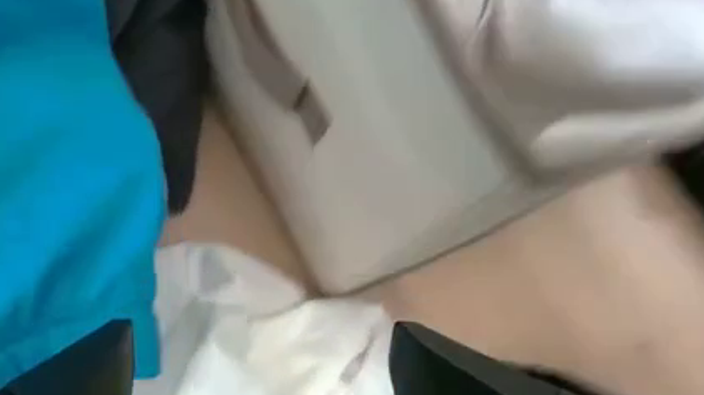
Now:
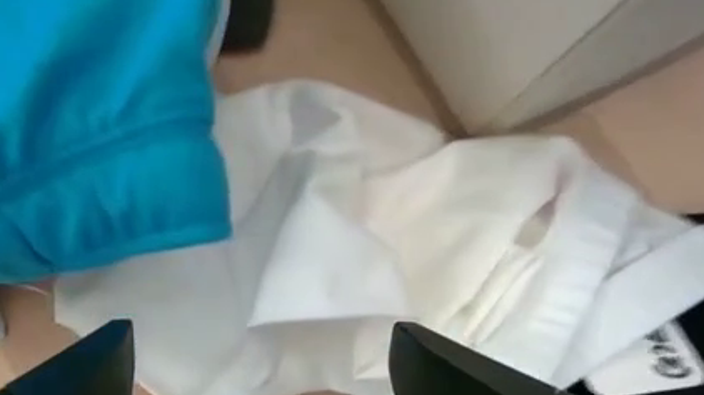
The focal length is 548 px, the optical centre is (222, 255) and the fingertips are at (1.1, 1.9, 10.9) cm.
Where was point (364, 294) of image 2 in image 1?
out of view
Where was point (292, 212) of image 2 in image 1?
[199, 348]
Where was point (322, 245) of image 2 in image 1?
[218, 373]
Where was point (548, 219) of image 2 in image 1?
[361, 363]
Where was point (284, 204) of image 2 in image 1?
[193, 340]
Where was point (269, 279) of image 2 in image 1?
out of view
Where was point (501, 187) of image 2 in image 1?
[335, 338]
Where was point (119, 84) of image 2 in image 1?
[99, 273]
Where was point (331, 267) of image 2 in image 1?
[222, 389]
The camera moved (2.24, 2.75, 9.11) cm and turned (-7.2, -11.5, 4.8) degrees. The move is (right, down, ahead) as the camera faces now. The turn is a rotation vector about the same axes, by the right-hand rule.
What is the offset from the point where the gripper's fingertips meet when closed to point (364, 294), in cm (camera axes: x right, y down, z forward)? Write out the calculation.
In image 1: out of view, so can't triangulate
Depth by eye: about 19.0 cm
Right of the camera = (x - centre x) * depth / focal length = (364 - 222) * 19.0 / 548 = 4.9 cm
Down from the camera = (y - centre y) * depth / focal length = (294 - 255) * 19.0 / 548 = 1.4 cm
From the fingertips = (right, down, depth) - fingertips = (4.9, 1.4, 19.0) - (1.1, 1.9, 10.9) = (3.8, -0.5, 8.1) cm
Between the fingers? no
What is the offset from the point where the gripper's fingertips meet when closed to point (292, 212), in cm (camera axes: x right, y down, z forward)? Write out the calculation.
In image 1: (199, 348)
Lens distortion: small
Corrected for the turn = (199, 348) rotated by (7.2, 11.5, -4.8) degrees = (314, 276)
Disparity in y = 276 - 212 = 64 px
Pixels from centre = 276 - 255 = 21 px
Depth = (focal length * move down - pixels from centre * move ahead) / disparity = (548 * 2.75 - 21 * 9.11) / 64 = (1507 - 191.31) / 64 = 1315.69 / 64 = 20.6 cm
Right of the camera = (x - centre x) * depth / focal length = (292 - 222) * 20.6 / 548 = 2.6 cm
Down from the camera = (y - centre y) * depth / focal length = (212 - 255) * 20.6 / 548 = -1.6 cm
From the fingertips = (right, down, depth) - fingertips = (2.6, -1.6, 20.6) - (1.1, 1.9, 10.9) = (1.5, -3.5, 9.7) cm
Between the fingers? no
